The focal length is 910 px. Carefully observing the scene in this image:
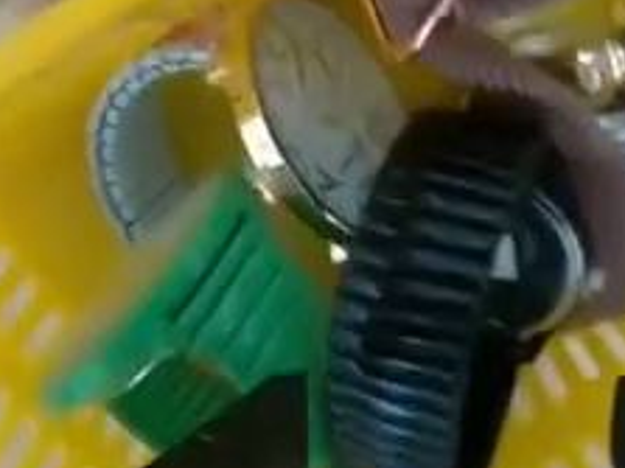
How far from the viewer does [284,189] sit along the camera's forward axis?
0.129m

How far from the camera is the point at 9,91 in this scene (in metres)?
0.109

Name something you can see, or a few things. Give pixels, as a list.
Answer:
- black ribbed band (444, 309)
- green band (214, 320)

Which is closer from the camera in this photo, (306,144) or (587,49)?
(306,144)

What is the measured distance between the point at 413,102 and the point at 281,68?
0.024m

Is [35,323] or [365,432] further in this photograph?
[35,323]

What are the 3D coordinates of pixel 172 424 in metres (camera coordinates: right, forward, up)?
(-0.022, 0.148, -0.031)

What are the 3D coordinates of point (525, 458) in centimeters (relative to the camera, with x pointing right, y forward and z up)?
(3.9, 16.2, -4.1)

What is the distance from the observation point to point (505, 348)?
0.141m

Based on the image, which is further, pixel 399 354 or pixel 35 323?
pixel 35 323

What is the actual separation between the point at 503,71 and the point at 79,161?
0.083m

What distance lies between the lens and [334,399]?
0.430 ft

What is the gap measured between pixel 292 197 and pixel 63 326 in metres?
0.063

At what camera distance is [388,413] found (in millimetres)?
128

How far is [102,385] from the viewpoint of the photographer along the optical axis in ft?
0.407

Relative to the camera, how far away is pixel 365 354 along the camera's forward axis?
0.127m

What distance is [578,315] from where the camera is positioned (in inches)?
5.81

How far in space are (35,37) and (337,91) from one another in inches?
1.79
